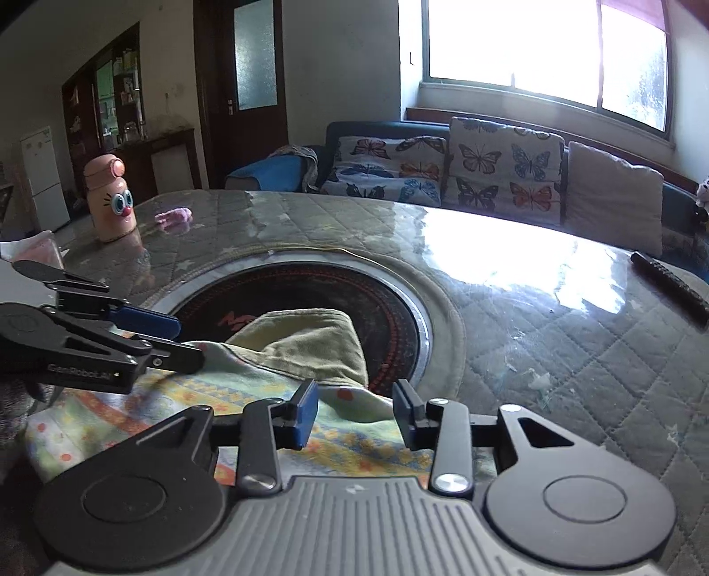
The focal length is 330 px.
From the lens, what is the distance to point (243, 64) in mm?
2082

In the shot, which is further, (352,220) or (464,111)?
(464,111)

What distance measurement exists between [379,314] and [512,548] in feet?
0.823

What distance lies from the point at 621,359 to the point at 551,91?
8.481 feet

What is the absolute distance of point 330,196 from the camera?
56.1 cm

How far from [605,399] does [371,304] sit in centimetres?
21.7

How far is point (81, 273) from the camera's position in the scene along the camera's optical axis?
14.69 inches

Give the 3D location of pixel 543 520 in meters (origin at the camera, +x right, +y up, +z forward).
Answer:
(0.033, -0.037, 0.041)

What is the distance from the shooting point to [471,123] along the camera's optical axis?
1409mm

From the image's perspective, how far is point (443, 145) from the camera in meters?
1.525

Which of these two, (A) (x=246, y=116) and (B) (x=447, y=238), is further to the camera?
(A) (x=246, y=116)

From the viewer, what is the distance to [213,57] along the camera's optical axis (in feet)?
6.430

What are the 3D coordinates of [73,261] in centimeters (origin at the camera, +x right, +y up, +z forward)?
(-48.5, 7.9, 41.5)

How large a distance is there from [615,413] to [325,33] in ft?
7.381

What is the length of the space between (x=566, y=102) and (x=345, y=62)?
1.621m

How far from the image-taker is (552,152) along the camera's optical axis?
50.30 inches

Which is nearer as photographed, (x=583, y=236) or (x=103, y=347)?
(x=103, y=347)

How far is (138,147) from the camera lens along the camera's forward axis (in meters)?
1.986

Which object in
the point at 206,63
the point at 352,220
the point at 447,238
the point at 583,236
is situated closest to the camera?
the point at 447,238

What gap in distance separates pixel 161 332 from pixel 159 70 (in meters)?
3.192

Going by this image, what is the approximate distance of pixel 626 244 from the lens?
1188mm

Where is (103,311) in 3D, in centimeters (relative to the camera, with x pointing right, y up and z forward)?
(-18.0, -0.3, 18.8)

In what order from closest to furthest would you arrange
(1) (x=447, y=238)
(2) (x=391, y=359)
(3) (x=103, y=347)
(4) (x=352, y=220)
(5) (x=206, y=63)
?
(3) (x=103, y=347), (2) (x=391, y=359), (1) (x=447, y=238), (4) (x=352, y=220), (5) (x=206, y=63)
